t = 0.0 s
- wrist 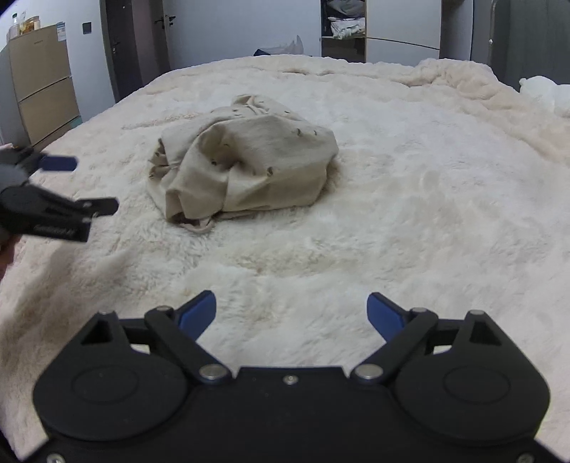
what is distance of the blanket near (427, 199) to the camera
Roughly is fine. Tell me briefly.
Close to 29 centimeters.
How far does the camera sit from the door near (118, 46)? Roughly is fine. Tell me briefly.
185 centimeters or so.
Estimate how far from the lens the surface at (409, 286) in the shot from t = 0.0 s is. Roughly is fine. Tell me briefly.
Depth: 21 centimeters.
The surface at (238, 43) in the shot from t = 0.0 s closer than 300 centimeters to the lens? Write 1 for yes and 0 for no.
1
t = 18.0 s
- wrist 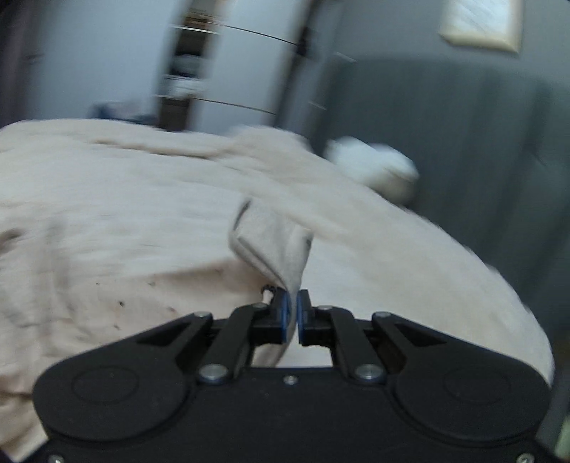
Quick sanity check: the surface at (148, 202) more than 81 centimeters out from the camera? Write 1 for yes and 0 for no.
0
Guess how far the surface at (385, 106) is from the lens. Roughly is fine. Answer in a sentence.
I'd estimate 103 centimeters.
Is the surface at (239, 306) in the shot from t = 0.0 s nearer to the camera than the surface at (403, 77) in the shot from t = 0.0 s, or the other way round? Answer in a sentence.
That would be the surface at (239, 306) in the shot from t = 0.0 s.
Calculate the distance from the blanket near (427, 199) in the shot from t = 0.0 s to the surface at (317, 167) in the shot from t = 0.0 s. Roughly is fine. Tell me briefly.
14 centimeters or so.
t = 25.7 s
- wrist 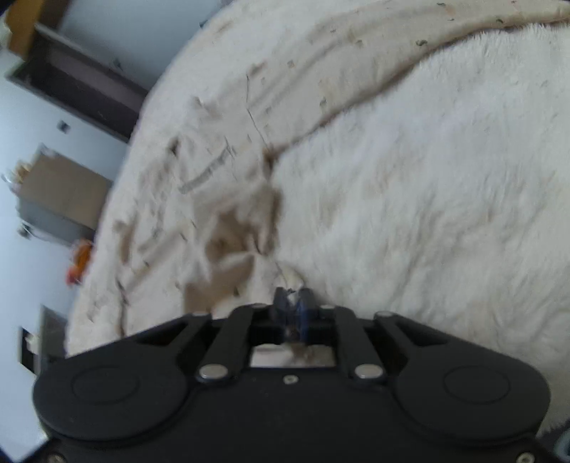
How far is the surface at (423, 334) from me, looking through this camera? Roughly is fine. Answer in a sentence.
Its depth is about 7 centimeters.
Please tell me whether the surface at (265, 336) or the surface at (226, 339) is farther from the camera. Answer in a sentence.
The farther one is the surface at (265, 336).
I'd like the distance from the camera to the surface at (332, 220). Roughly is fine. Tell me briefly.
Maybe 20 centimeters.
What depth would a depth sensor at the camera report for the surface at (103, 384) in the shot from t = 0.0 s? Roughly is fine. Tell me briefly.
Looks like 4 centimeters.
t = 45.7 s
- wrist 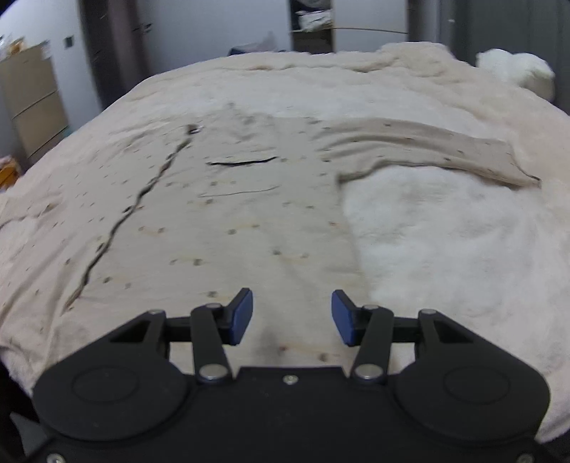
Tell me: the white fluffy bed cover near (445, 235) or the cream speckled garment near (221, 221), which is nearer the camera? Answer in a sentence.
The white fluffy bed cover is nearer the lens.
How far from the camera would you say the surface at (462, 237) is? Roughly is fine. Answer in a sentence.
The camera is 24 centimeters from the surface at (462, 237).
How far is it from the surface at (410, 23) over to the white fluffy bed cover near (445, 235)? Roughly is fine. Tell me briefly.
roughly 248 centimeters
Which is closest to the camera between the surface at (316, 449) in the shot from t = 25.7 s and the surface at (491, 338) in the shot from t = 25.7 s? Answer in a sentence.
That would be the surface at (316, 449) in the shot from t = 25.7 s.
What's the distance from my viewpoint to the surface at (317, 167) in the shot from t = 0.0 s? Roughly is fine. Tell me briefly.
30 centimeters, roughly.
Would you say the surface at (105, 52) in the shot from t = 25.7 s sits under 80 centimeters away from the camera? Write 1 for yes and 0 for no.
0
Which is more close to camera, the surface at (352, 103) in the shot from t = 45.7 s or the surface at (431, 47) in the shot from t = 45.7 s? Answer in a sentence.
I'd say the surface at (352, 103) in the shot from t = 45.7 s.
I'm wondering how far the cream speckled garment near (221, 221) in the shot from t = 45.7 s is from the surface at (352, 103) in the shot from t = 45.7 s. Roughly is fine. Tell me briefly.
Around 46 centimeters.
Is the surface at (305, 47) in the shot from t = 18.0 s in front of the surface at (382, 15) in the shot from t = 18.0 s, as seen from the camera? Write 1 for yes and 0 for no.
0
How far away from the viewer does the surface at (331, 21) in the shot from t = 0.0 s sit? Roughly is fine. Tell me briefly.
Approximately 173 centimeters.
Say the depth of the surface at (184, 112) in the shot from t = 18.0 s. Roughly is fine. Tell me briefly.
193 centimeters or so.
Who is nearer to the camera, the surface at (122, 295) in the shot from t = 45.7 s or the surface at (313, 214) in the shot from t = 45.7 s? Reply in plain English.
Going with the surface at (122, 295) in the shot from t = 45.7 s.
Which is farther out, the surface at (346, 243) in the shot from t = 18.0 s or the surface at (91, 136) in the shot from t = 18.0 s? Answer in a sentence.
It's the surface at (91, 136) in the shot from t = 18.0 s.
